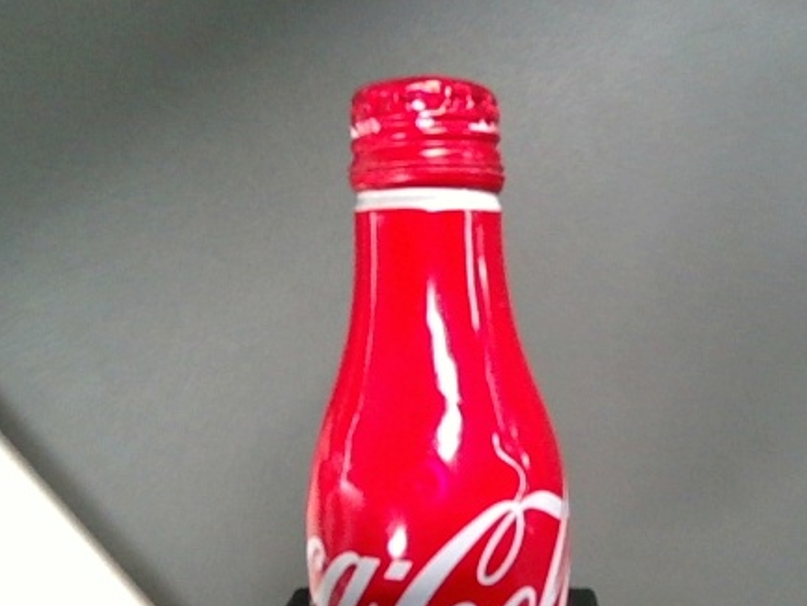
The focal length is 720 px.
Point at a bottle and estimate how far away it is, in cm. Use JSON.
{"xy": [437, 508], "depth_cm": 12.0}
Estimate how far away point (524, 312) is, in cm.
35.4
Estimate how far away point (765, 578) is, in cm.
38.5
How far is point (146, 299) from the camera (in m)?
0.340
